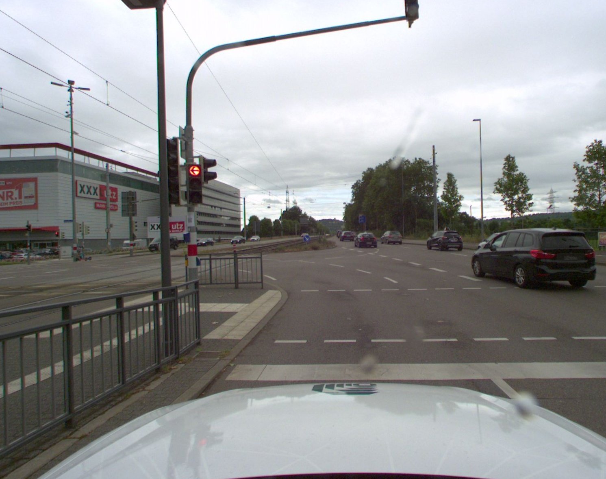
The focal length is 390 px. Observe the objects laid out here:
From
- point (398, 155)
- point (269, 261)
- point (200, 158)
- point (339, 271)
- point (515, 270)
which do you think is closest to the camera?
point (200, 158)

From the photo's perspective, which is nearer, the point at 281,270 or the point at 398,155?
the point at 281,270

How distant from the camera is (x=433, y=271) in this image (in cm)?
1504

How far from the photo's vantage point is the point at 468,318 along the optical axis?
6.73 meters

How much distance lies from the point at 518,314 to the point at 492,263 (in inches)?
203

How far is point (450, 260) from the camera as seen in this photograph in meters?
20.3

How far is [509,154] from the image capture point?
33.9 m

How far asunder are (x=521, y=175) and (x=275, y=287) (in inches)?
1213

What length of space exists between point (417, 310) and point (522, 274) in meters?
4.41

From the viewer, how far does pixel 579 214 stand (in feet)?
76.4

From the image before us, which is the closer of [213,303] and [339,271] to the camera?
[213,303]

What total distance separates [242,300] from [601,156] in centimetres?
2524

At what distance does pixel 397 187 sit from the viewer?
65.1 metres

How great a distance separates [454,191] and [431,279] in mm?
36847

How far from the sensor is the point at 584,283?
9.81m

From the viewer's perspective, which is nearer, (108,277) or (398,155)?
(108,277)

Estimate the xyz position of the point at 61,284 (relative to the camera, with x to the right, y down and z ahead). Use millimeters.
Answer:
(-8277, 1510, 14542)

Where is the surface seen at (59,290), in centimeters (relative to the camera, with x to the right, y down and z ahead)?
(-716, 151, 1249)

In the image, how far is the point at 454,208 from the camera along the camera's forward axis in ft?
149

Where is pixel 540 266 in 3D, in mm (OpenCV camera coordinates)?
(5940, 684, 9327)

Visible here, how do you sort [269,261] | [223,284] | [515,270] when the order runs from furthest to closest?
[269,261]
[223,284]
[515,270]

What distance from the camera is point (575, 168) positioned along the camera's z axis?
23.2 metres

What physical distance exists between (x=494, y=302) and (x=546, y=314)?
4.52 feet
